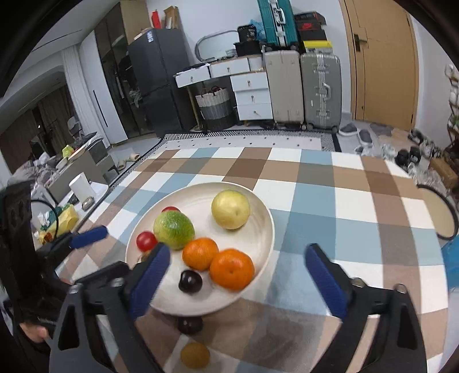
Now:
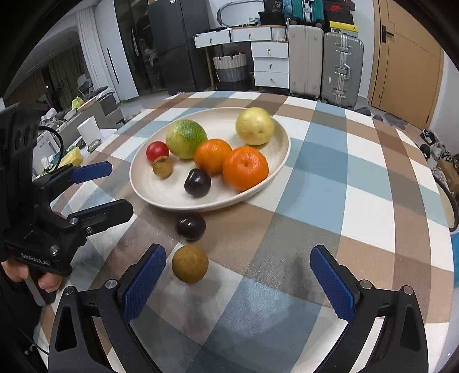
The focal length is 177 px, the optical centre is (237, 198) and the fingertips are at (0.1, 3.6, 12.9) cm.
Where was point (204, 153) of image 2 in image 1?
[191, 255]
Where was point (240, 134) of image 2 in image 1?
[219, 221]
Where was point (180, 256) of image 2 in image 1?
[185, 355]
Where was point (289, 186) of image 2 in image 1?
[277, 274]
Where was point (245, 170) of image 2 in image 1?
[232, 276]
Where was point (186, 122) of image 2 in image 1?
[171, 216]
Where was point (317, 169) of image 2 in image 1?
[305, 247]
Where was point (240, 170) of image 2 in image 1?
[227, 277]
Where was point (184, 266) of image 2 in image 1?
[190, 362]
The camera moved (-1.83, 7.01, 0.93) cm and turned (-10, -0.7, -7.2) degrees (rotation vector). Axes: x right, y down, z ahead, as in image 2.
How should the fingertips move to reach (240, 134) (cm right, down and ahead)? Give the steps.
Match in image 1: (219, 221)
Lens distortion: too large to triangulate
Depth: about 20.6 cm
Right of the camera: about 0.4 cm
Down from the camera: about -7.9 cm
From the fingertips = (right, down, depth) - fingertips = (0.4, -7.9, 20.6) - (0.1, 3.6, 12.9) = (0.3, -11.5, 7.7) cm
Is that point where the fingertips would close? no
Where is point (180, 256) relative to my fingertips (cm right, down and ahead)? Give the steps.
Match in image 1: (185, 355)
Lens distortion: too large to triangulate
Depth: about 11.9 cm
Right of the camera: about -4.2 cm
Down from the camera: about 4.2 cm
From the fingertips = (right, down, depth) - fingertips = (-4.2, 4.2, 11.9) - (0.1, 3.6, 12.9) = (-4.3, 0.6, -1.0) cm
Is that point where the fingertips would close? maybe
